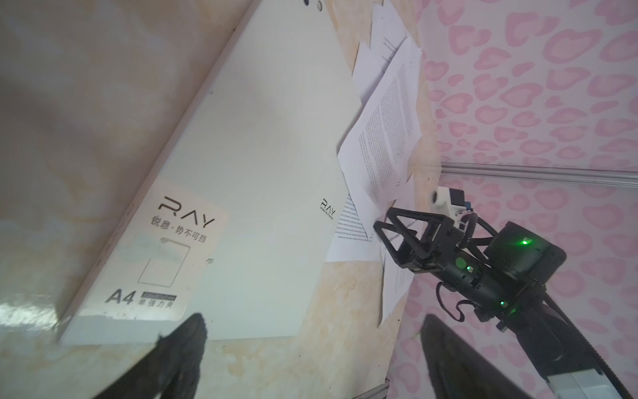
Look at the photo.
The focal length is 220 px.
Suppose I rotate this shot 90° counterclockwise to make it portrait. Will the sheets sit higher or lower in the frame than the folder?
higher
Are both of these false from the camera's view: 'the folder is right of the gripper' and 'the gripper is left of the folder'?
yes
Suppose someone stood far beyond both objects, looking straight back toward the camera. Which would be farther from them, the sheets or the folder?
the folder
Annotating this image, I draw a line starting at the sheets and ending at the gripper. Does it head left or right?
left
